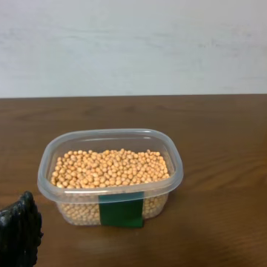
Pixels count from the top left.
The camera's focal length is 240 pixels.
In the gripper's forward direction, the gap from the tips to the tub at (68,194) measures 114 mm.
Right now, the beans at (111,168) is 190 mm from the gripper tips.
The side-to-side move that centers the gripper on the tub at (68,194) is 84 mm left.
